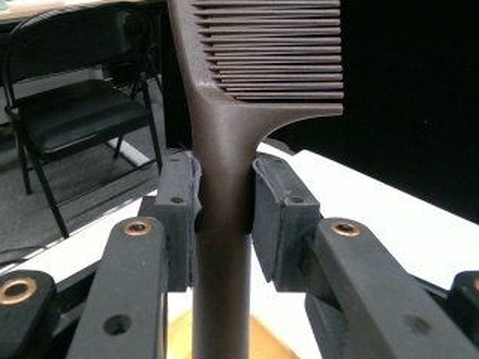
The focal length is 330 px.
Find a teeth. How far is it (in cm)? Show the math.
Pixel: (270, 41)
Endpoints: (205, 50), (340, 50)
Apparent span = 340 - 205 = 135 px
Real span: about 4.2 cm
Distance from the camera = focal length * real span / apparent span = 330 * 4.2 / 135 = 10.3 cm
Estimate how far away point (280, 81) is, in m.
0.103
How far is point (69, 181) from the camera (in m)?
1.434
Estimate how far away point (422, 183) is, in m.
0.985
